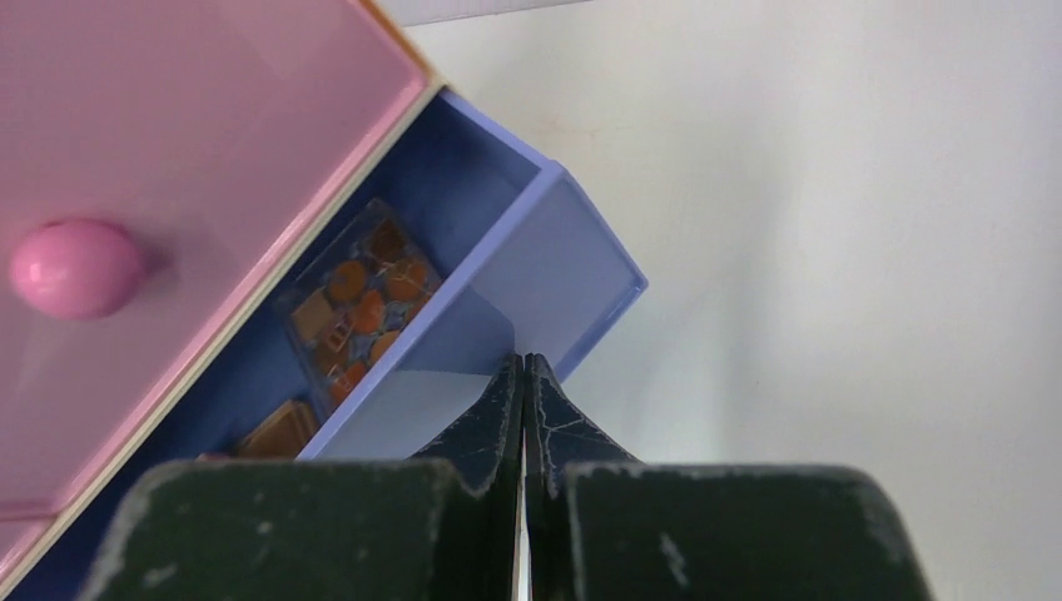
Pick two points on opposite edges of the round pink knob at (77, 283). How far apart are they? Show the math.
Actual size ≈ 2.6 cm
Edges: (77, 220), (77, 318)
Size in the image = 318 − 220 = 98 px
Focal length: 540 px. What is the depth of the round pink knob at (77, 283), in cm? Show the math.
Distance = focal length × actual size ÷ size in the image = 540 × 2.6 ÷ 98 = 14.3 cm
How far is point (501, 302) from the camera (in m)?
0.141
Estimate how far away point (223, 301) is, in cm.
16.7
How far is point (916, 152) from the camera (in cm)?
22.8
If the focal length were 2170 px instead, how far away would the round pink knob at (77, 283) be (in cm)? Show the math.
Distance = focal length × actual size ÷ size in the image = 2170 × 2.6 ÷ 98 = 57.6 cm
